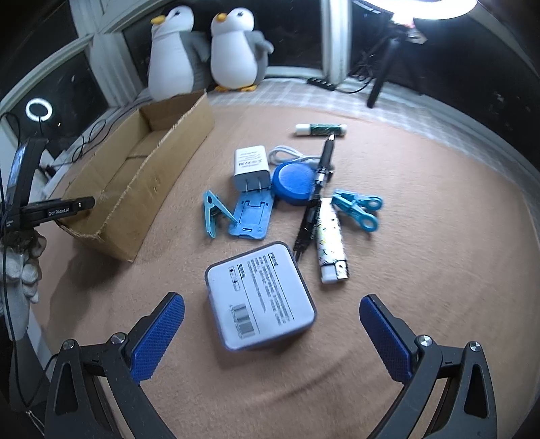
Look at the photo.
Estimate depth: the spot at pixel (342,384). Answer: The spot at pixel (342,384) sits about 12.2 centimeters away.
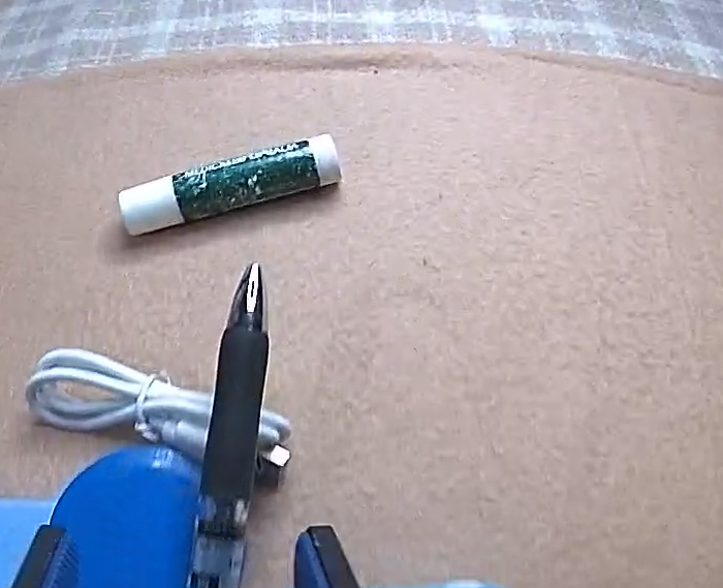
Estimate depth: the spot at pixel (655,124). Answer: The spot at pixel (655,124) sits about 21.9 centimeters away.
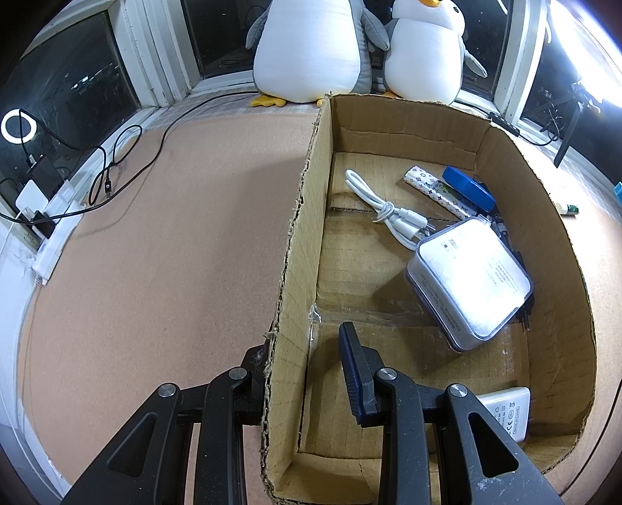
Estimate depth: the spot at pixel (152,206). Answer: The spot at pixel (152,206) sits about 20.6 centimeters away.
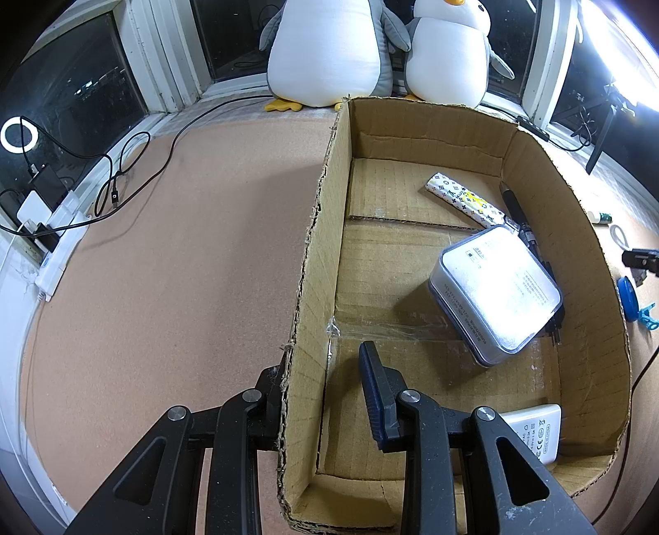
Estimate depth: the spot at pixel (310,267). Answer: The spot at pixel (310,267) sits about 9.5 centimeters away.
